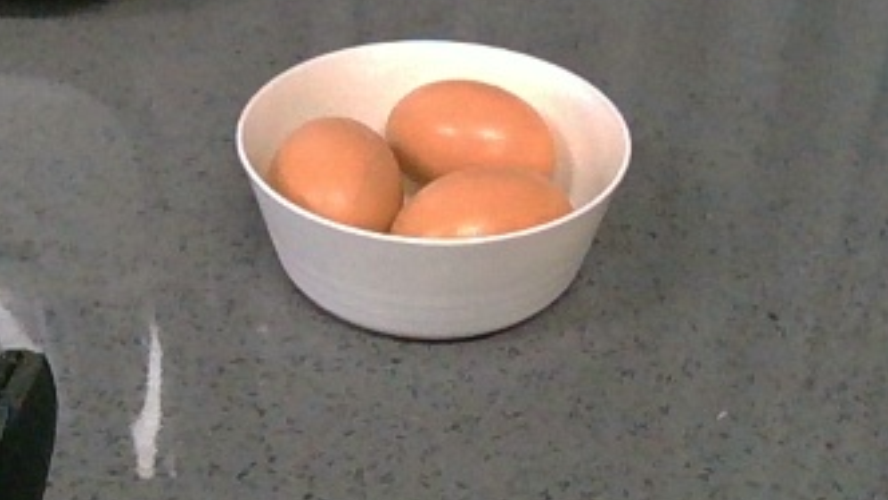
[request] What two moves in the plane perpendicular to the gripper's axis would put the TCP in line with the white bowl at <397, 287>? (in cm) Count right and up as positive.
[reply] (-0.4, -11.0)
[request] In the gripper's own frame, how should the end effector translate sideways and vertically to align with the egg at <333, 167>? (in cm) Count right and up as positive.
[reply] (-2.2, -9.5)
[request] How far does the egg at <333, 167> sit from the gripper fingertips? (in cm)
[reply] 21.7
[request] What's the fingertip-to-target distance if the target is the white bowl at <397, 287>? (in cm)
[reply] 19.1
